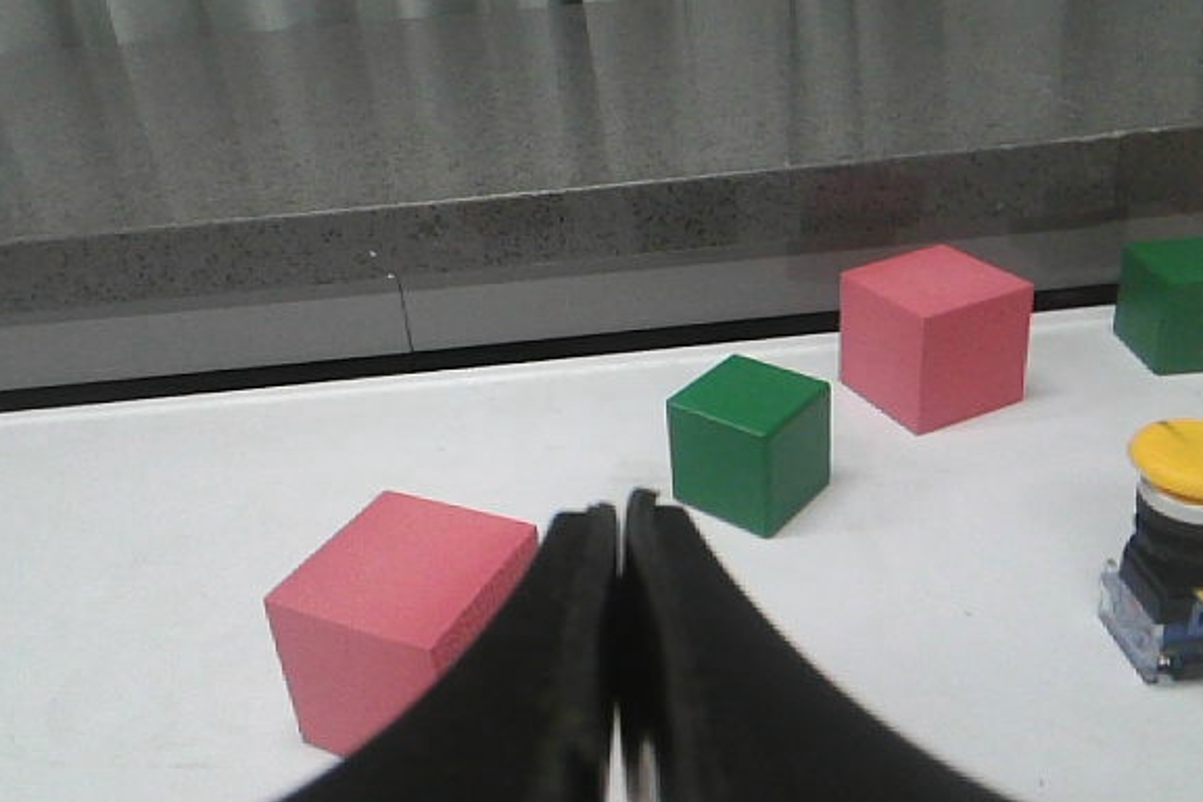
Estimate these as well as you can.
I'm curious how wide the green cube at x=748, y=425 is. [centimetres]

6.6 cm

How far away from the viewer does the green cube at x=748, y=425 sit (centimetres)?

39.1 cm

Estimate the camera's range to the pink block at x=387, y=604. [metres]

0.302 m

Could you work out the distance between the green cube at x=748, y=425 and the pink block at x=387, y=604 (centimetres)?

15.4 cm

